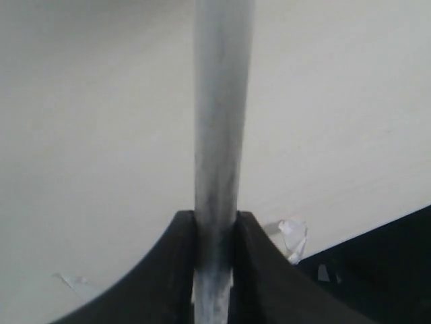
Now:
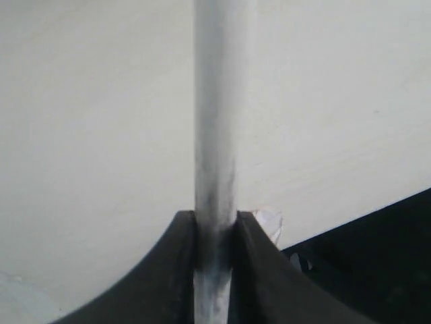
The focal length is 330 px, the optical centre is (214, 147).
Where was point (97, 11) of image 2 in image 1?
[152, 58]
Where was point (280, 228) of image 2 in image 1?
[305, 238]
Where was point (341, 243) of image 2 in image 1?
[363, 251]
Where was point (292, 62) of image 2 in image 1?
[310, 93]
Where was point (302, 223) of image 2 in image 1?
[325, 232]
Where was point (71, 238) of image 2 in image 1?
[125, 244]
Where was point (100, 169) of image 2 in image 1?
[151, 185]
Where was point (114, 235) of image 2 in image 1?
hidden
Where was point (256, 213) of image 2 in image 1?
[283, 223]
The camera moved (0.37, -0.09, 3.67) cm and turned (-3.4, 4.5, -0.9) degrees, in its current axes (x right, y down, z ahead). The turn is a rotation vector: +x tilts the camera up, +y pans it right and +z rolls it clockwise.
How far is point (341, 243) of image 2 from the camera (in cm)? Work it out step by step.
Match in image 1: (363, 251)
Lens distortion: small
With the camera's turn undone = (363, 251) rotated by (3.4, -4.5, 0.9) degrees = (329, 229)
Parallax in y = 229 − 243 = -14 px
Pixels from centre = 229 − 147 = 82 px
Depth = (focal length × move down − pixels from centre × move ahead) ÷ parallax = (330 × (-0.09) − 82 × 3.67) ÷ (-14) = (-29.7 − 300.94) ÷ (-14) = -330.64 ÷ (-14) = 23.6 cm
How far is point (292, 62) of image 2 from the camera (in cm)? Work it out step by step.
Match in image 1: (310, 93)
Lens distortion: small
With the camera's turn undone = (310, 93) rotated by (3.4, -4.5, 0.9) degrees = (284, 75)
Parallax in y = 75 − 62 = 13 px
Pixels from centre = 75 − 147 = -72 px
Depth = (focal length × move down − pixels from centre × move ahead) ÷ parallax = (330 × (-0.09) − (-72) × 3.67) ÷ 13 = (-29.7 − (-264.24)) ÷ 13 = 234.54 ÷ 13 = 18.0 cm
